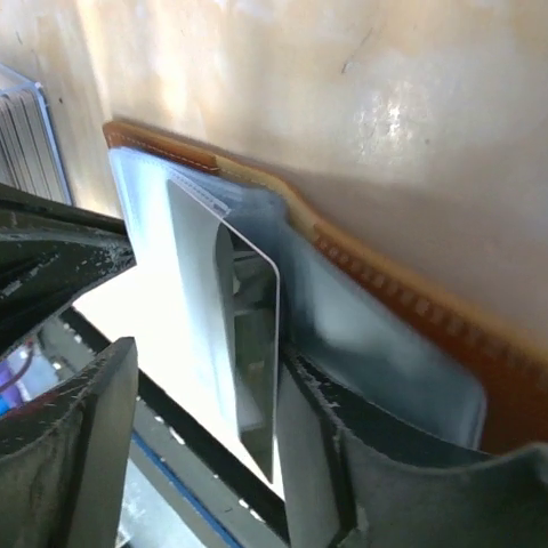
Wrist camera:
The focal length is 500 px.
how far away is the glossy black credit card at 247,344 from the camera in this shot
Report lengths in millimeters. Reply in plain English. It's about 139 mm away.
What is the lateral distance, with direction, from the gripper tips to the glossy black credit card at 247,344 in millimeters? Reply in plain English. Probably 12 mm right.
